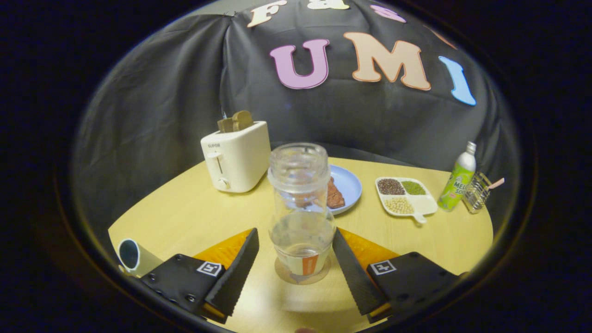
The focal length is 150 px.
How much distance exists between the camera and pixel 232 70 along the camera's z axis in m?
0.630

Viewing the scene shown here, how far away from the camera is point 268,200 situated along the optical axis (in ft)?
1.123

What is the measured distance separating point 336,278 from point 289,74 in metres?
0.803

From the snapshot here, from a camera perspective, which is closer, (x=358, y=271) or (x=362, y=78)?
(x=358, y=271)

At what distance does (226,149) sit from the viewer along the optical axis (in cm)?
30.2

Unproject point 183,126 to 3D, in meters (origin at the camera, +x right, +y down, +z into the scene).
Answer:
(-0.576, -0.261, 0.560)

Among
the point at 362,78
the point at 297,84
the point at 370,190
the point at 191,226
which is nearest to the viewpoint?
the point at 191,226

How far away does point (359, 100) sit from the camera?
51.0 centimetres

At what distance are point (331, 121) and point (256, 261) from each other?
2.089 feet

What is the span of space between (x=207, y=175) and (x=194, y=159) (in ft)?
1.018

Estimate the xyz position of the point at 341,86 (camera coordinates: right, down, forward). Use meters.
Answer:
(0.172, -0.402, 0.508)

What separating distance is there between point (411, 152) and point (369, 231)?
0.515 meters

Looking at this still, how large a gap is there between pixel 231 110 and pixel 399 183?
3.149 ft

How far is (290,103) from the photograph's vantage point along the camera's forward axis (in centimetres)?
64.8

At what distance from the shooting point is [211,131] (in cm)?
73.6

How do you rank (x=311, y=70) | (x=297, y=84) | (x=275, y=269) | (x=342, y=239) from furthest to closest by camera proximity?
1. (x=297, y=84)
2. (x=311, y=70)
3. (x=275, y=269)
4. (x=342, y=239)

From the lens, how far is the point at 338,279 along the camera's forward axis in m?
0.158

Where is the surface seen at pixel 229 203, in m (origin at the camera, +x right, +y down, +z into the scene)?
(-0.170, 0.086, 0.335)

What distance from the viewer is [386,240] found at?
0.209m

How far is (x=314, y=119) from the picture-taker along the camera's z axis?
0.651 m

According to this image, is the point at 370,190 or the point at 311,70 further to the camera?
the point at 311,70

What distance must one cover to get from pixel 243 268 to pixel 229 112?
3.155ft

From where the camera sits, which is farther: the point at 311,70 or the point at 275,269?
the point at 311,70
